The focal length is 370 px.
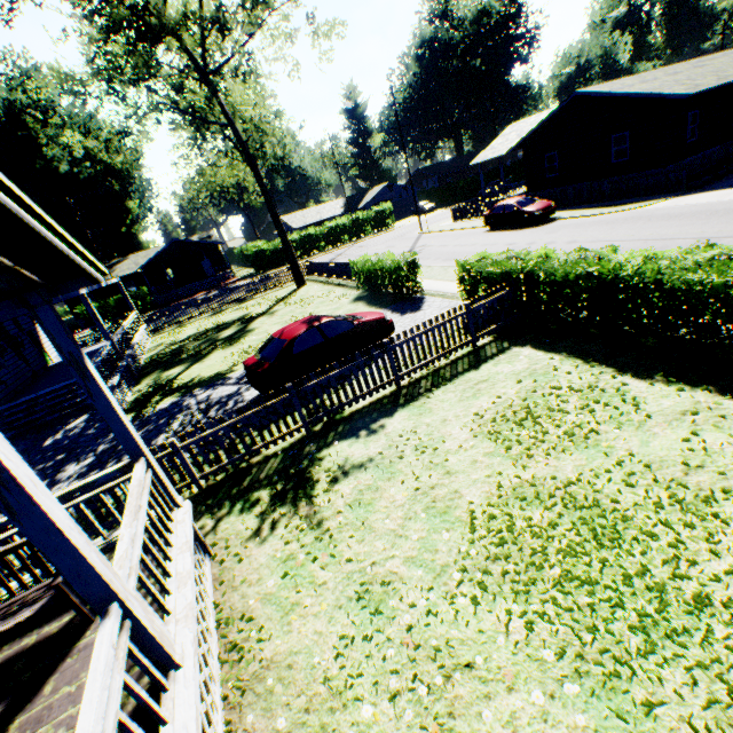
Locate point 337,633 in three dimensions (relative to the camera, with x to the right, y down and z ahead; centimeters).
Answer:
(-34, 312, 427)

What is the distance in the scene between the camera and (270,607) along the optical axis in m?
4.84

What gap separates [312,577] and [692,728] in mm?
3970

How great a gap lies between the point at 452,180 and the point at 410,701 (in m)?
77.0

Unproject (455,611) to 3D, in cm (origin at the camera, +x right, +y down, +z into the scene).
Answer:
(100, 276, 414)

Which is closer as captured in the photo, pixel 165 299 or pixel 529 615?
pixel 529 615

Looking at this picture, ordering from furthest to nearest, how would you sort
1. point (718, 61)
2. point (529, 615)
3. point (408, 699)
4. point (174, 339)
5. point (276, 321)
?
1. point (718, 61)
2. point (174, 339)
3. point (276, 321)
4. point (529, 615)
5. point (408, 699)

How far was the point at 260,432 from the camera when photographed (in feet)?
26.3

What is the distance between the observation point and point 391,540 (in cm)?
525

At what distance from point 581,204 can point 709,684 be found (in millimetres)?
27587

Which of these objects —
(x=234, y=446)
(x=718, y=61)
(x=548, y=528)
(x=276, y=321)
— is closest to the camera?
(x=548, y=528)

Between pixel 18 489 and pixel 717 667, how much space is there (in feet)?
18.6

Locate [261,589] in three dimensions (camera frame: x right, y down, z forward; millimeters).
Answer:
(-1467, 3117, 5129)

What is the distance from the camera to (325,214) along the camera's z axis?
2383 inches

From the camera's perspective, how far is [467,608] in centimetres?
414

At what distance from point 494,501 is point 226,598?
4058mm

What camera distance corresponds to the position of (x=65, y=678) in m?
3.67

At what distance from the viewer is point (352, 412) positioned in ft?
28.7

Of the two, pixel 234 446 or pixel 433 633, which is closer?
pixel 433 633

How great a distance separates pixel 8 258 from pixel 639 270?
975cm

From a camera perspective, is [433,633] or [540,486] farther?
[540,486]

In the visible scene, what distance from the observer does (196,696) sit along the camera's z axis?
312cm

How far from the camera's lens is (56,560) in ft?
8.82
